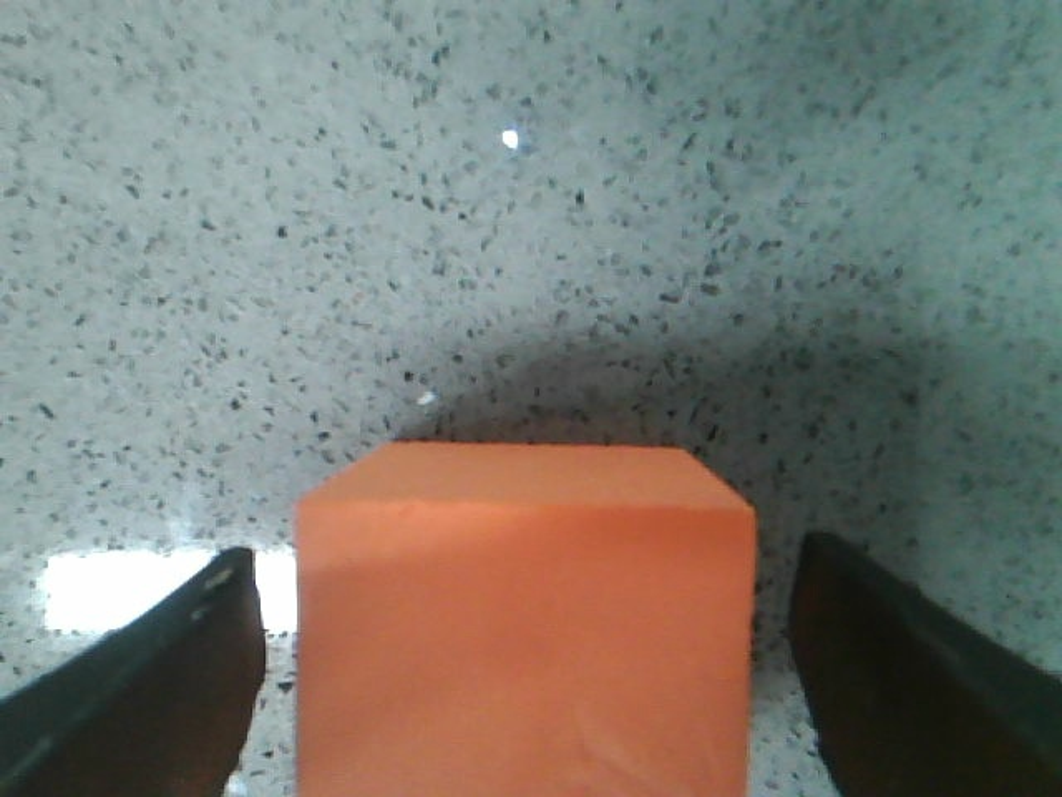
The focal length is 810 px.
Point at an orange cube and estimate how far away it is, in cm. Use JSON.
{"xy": [525, 615], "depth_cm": 10.5}
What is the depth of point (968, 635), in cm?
8.6
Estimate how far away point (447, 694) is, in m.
0.105
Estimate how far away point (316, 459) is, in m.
0.166
